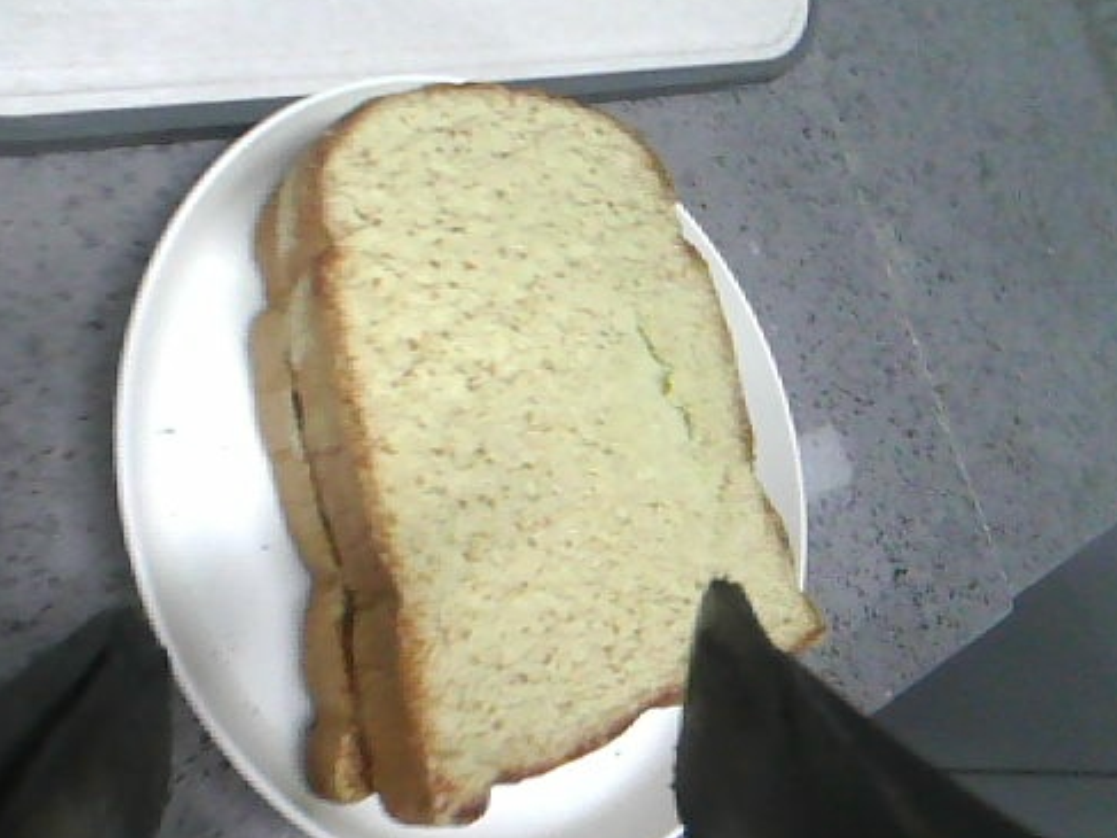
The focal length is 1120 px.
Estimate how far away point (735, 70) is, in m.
0.354
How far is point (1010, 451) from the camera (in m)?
0.399
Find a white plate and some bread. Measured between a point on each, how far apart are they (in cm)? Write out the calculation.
White plate: pixel (221, 579), depth ~ 22.5 cm
Bread: pixel (503, 350), depth ~ 22.8 cm
Offset in the image plane ~ 7.3 cm
Depth offset = 22.8 - 22.5 = 0.3 cm
Distance = sqrt(offset in the image plane**2 + depth offset**2) = sqrt(7.3**2 + 0.3**2) = 7.3 cm
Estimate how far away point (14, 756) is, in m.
0.083
